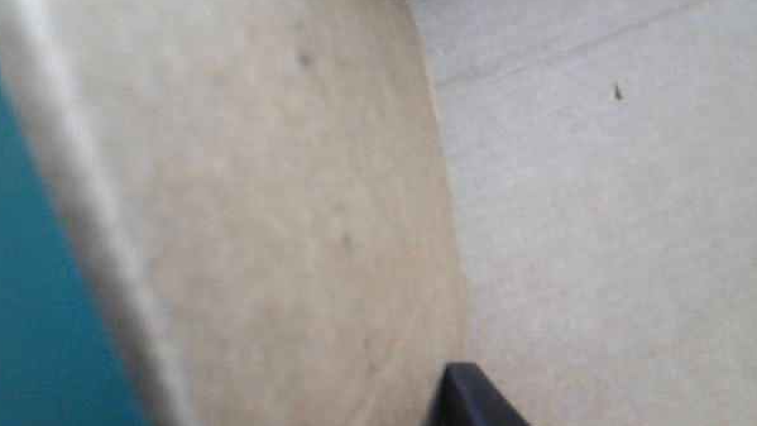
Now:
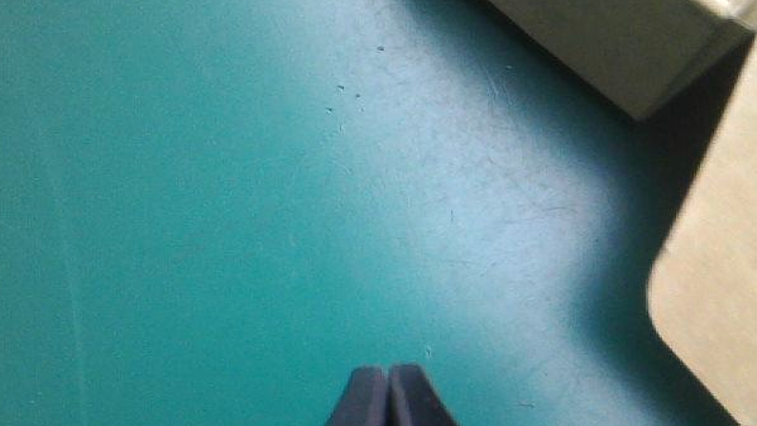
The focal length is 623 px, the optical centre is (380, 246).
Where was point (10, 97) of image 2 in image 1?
out of view
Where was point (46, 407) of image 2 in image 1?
out of view
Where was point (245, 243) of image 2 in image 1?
out of view
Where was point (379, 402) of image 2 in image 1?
on the gripper
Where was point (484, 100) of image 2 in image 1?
out of view
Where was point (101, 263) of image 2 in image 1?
out of view
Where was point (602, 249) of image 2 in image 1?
out of view
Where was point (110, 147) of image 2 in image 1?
out of view
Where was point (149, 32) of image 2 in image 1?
out of view
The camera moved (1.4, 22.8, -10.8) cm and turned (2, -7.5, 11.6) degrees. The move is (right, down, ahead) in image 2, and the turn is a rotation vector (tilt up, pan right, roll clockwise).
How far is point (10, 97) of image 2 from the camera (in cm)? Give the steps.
In image 1: out of view, so can't triangulate
Depth by eye ≈ 34.7 cm
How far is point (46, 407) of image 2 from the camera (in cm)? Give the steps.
In image 1: out of view, so can't triangulate
Depth by eye ≈ 32.1 cm
